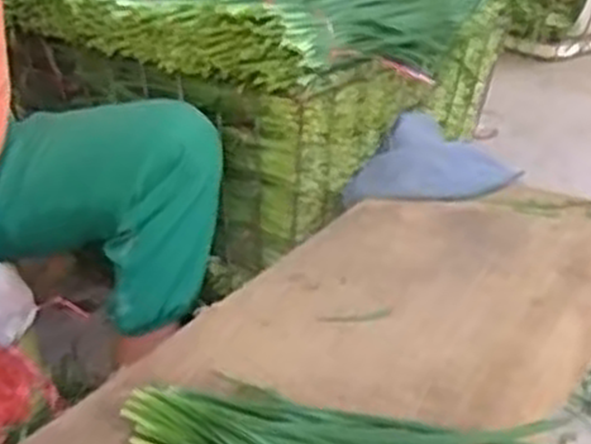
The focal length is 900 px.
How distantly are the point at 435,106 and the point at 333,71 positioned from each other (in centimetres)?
31.9

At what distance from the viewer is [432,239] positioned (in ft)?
3.755

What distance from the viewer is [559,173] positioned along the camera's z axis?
7.241 ft

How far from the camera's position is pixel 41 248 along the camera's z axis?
1.290m

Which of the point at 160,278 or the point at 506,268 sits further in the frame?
the point at 160,278

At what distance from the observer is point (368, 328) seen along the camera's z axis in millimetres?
971

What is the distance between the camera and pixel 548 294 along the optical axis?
39.95 inches

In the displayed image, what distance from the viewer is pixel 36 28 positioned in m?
1.443

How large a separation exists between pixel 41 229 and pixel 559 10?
2.056m

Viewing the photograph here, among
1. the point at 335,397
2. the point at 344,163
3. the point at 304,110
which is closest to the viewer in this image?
the point at 335,397

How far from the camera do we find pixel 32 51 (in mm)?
1521

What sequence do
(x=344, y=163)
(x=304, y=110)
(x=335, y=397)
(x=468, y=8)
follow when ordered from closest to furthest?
(x=335, y=397)
(x=304, y=110)
(x=344, y=163)
(x=468, y=8)

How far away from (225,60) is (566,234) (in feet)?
1.643

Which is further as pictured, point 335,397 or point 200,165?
point 200,165

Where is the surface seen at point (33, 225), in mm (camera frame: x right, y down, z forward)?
(-347, 6, 1220)

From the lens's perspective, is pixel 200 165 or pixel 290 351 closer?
pixel 290 351

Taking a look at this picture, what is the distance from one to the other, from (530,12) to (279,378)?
7.337 ft

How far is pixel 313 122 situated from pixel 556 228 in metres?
0.354

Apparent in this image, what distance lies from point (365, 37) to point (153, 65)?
30.5 centimetres

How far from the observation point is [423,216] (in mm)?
1206

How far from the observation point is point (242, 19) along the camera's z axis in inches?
45.40

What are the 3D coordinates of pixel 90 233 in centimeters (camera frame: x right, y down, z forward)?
(-27.6, 1.6, 123.6)

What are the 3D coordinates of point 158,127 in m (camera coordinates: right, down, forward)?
(-0.168, -0.117, 1.135)
